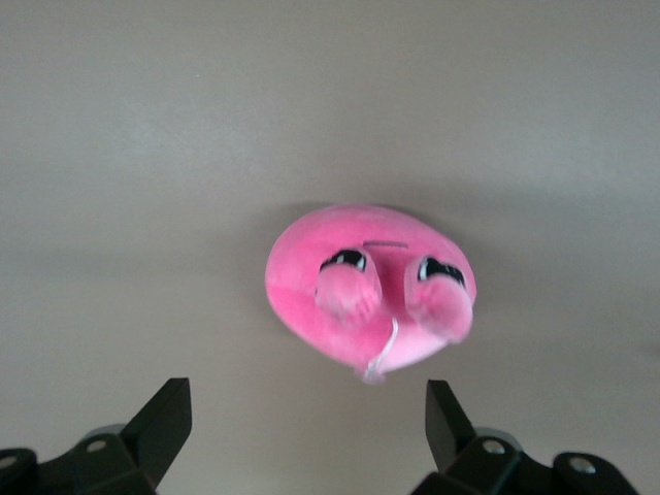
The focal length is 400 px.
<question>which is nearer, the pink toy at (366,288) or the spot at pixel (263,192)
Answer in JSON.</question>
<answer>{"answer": "pink toy at (366,288)"}</answer>
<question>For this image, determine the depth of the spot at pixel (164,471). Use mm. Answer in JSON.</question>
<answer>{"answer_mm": 126}</answer>
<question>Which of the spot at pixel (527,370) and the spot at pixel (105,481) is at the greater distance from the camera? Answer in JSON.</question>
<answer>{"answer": "spot at pixel (527,370)"}</answer>
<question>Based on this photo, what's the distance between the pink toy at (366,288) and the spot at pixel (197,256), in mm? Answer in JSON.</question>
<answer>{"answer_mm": 237}</answer>
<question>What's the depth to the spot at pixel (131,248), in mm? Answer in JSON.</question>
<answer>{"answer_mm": 428}</answer>
